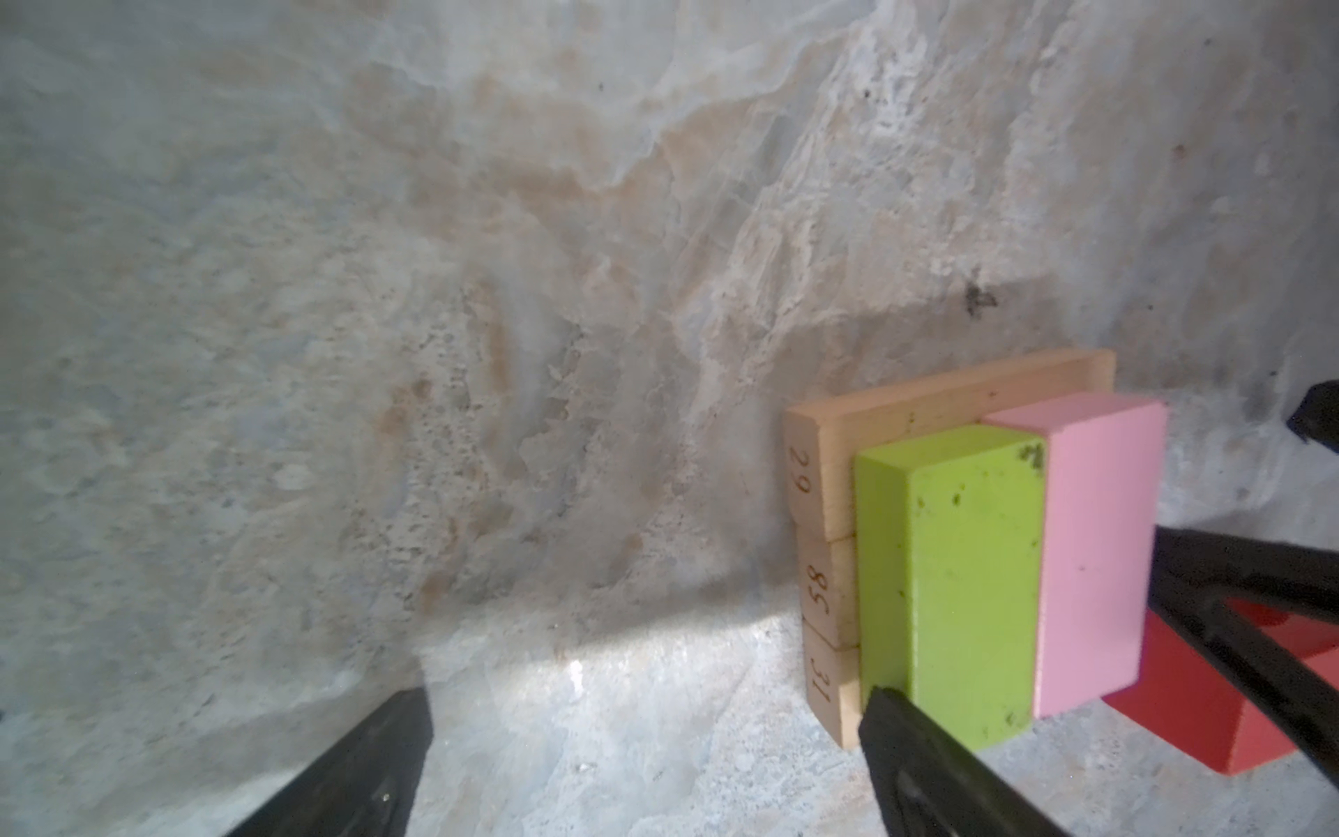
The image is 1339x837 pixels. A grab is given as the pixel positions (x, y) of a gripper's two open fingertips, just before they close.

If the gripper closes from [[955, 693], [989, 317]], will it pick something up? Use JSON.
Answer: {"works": true}

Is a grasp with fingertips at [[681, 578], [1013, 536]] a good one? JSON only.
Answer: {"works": false, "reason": "finger_hits_object"}

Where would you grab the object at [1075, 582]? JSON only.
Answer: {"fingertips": [[808, 371], [911, 709]]}

